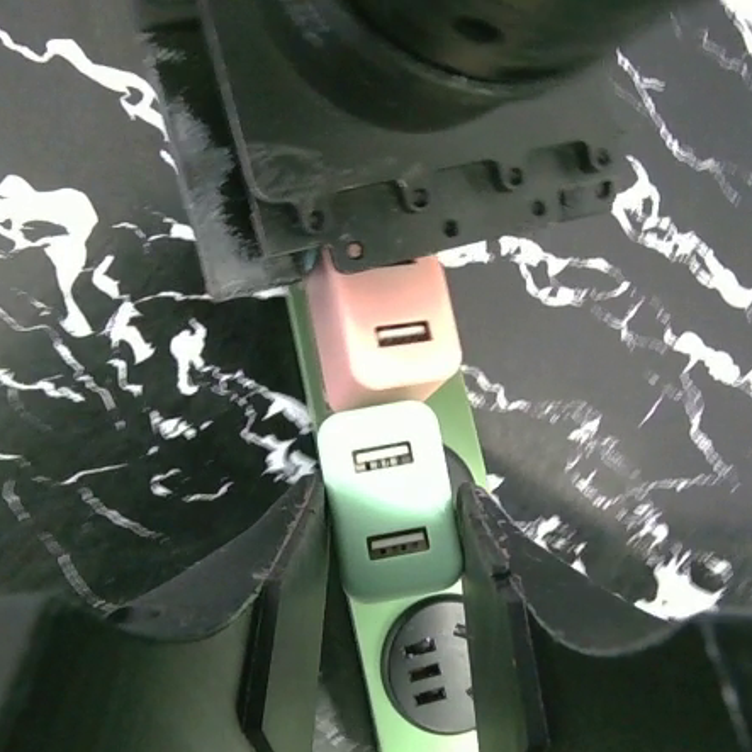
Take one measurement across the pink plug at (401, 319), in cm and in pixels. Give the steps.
True size ≈ 3.2 cm
Endpoints: (314, 335), (453, 311)
Apparent size = √((453 - 314)² + (335 - 311)²) = 141 px
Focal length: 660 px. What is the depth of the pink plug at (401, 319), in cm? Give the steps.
Distance = focal length × true size / apparent size = 660 × 3.2 / 141 = 15.0 cm
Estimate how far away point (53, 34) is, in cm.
22.0
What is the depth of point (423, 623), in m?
0.176
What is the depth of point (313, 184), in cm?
11.8
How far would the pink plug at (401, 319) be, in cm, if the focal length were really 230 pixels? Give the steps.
Distance = focal length × true size / apparent size = 230 × 3.2 / 141 = 5.2 cm
